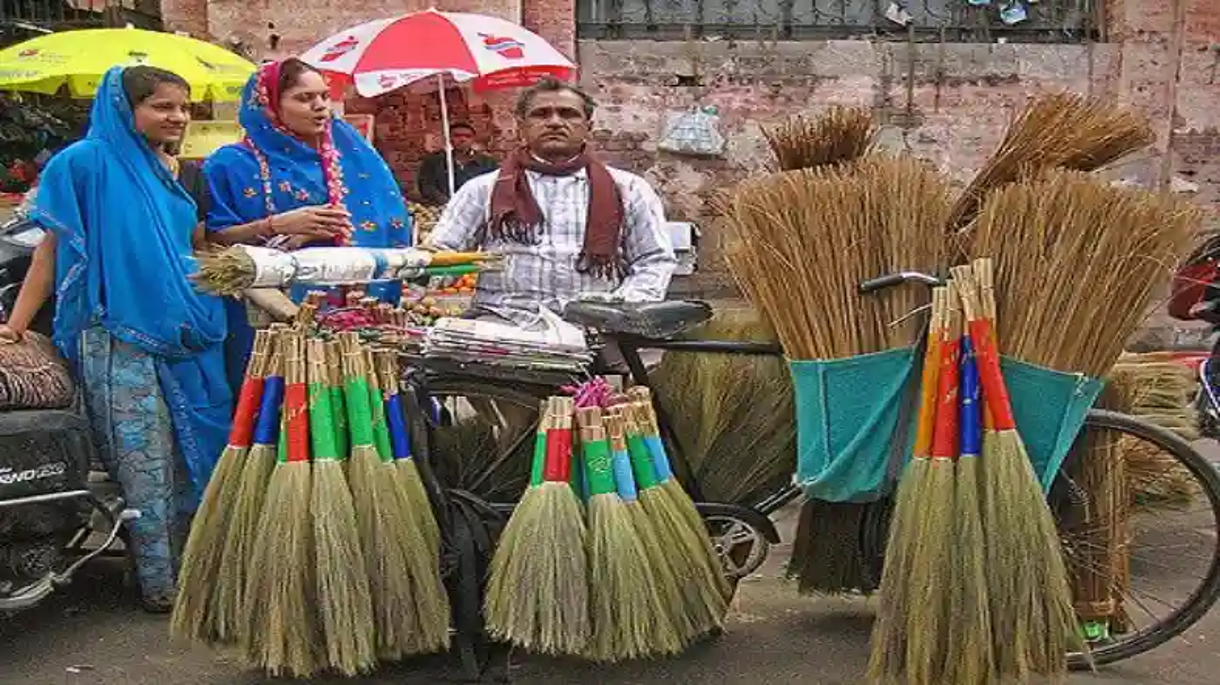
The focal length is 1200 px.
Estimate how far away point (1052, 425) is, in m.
2.69
